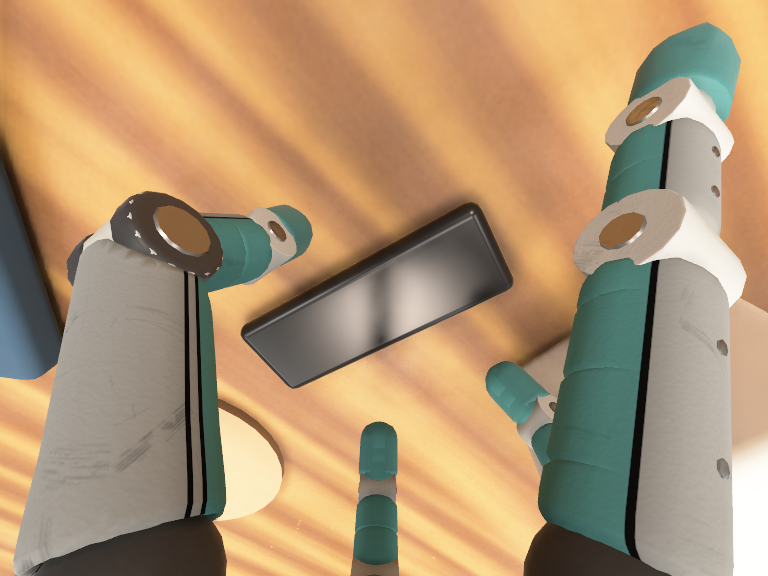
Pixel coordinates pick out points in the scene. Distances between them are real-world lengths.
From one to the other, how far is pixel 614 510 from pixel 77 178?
213 mm

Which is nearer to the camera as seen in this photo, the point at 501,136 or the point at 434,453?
the point at 501,136

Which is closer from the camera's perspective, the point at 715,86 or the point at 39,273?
the point at 715,86

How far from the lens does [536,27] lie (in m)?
0.12

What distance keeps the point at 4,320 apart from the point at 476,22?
0.24 m

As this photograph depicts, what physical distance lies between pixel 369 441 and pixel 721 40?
170 millimetres

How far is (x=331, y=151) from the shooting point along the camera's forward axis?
146 millimetres

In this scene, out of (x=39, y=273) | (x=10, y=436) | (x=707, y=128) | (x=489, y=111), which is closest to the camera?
(x=707, y=128)

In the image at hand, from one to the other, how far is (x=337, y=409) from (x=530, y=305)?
5.29 inches

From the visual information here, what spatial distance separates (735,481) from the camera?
10.7 cm

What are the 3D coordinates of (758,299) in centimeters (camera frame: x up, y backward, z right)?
(-0.6, -17.7, 19.6)

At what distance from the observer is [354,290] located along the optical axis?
0.540 feet

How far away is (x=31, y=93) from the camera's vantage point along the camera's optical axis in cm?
13.7

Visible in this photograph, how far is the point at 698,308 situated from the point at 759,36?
0.16 meters

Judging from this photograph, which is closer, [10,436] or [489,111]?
[489,111]

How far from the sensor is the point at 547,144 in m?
0.14

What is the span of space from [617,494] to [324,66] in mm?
152

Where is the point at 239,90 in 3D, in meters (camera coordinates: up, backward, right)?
(0.079, -0.136, -0.058)

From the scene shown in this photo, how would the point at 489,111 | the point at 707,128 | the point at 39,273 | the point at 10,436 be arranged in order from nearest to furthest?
the point at 707,128 → the point at 489,111 → the point at 39,273 → the point at 10,436

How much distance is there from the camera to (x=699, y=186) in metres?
0.06

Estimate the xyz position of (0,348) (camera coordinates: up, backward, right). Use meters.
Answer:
(-0.030, -0.167, -0.188)

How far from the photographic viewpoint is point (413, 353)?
0.20 metres

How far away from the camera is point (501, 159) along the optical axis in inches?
5.78
